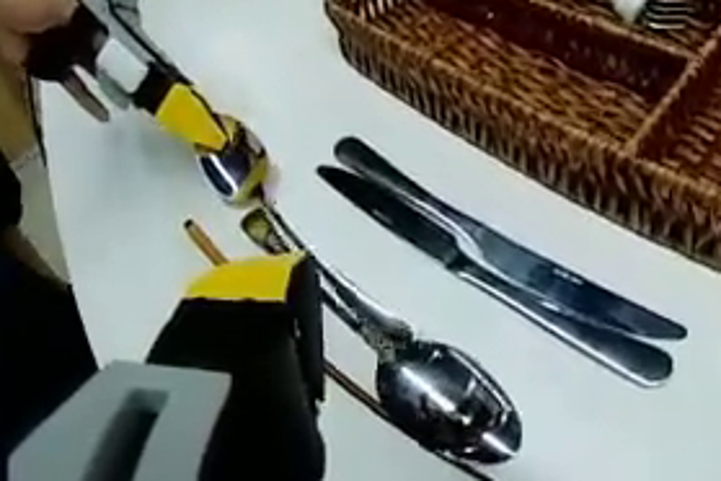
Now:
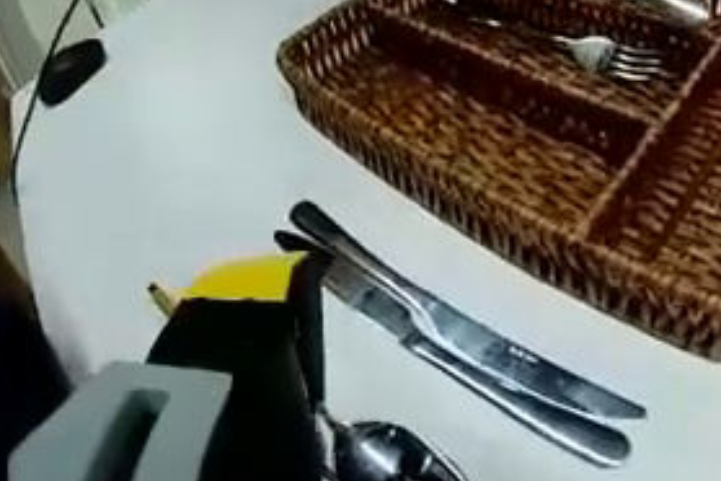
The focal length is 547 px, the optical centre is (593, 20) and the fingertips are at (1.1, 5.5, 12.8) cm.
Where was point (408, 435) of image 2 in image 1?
[453, 356]
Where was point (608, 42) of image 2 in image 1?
out of view
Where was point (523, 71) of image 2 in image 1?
[567, 12]
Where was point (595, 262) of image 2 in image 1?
[643, 179]
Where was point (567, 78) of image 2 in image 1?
[608, 21]
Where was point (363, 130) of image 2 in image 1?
[413, 65]
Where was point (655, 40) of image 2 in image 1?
out of view
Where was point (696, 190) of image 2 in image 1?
out of view
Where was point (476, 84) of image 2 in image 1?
[519, 28]
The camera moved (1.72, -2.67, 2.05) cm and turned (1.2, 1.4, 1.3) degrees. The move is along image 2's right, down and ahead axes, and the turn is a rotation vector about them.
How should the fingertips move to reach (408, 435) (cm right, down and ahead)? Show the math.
In image 1: (453, 356)
Lens distortion: too large to triangulate
Depth by eye ≈ 17.5 cm
Right of the camera ≈ -8.0 cm
Down from the camera ≈ 17.9 cm
From the fingertips = (right, down, depth) - fingertips = (-8.0, 17.9, 17.5) - (1.1, 5.5, 12.8) = (-9.1, 12.4, 4.7) cm
Between the fingers? no
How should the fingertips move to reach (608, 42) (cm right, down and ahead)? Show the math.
In image 1: out of view, so can't triangulate
Depth by eye ≈ 37.6 cm
Right of the camera = (x - centre x) × depth / focal length = (608 - 593) × 37.6 / 547 = 1.0 cm
Down from the camera = (y - centre y) × depth / focal length = (42 - 20) × 37.6 / 547 = 1.5 cm
From the fingertips = (right, down, depth) - fingertips = (1.0, 1.5, 37.6) - (1.1, 5.5, 12.8) = (-0.1, -4.0, 24.8) cm
Between the fingers? no
